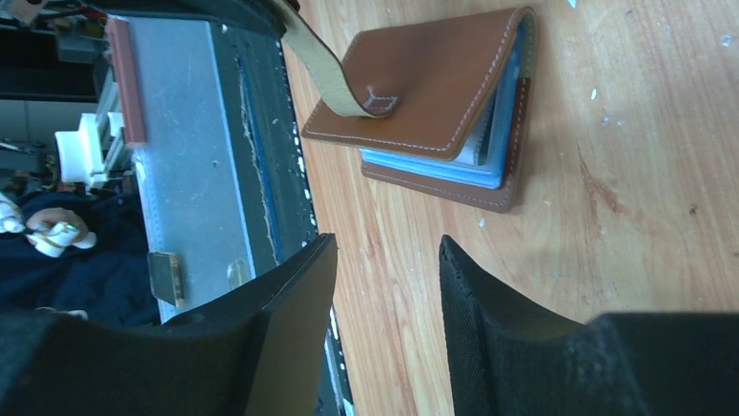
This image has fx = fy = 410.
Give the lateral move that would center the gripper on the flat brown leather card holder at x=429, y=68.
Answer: right: 1.8 cm
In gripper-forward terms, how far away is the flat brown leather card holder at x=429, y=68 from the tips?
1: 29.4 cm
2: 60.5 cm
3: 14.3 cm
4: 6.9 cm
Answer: 4
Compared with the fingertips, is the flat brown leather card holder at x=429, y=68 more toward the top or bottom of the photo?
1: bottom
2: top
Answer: 2
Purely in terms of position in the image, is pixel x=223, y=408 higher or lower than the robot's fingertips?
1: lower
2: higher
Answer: 1
